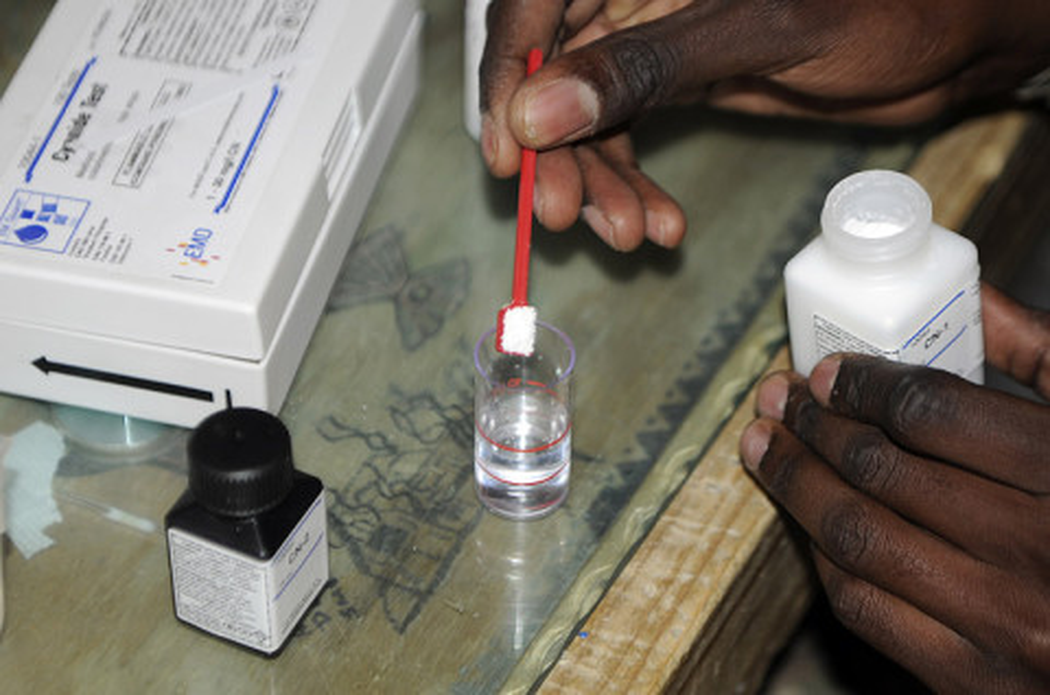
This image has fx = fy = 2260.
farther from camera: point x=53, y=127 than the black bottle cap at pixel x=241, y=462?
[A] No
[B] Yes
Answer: [B]
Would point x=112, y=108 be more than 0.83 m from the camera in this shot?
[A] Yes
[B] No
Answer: [B]
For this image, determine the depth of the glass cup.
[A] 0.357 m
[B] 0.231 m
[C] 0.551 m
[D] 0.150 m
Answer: [C]
